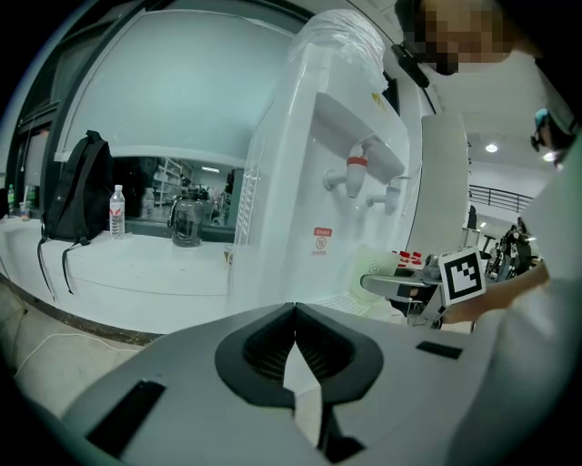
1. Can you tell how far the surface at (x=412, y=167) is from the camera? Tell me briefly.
Somewhere near 95.0 centimeters.
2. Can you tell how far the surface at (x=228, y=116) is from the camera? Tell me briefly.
Somewhere near 55.7 centimeters.
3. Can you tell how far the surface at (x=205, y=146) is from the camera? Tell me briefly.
Somewhere near 55.9 centimeters.
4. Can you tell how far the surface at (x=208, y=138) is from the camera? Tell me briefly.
Somewhere near 55.3 centimeters.
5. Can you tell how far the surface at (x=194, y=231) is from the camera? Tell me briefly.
Somewhere near 46.8 centimeters.
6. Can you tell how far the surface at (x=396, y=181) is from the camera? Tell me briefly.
Somewhere near 19.0 centimeters.
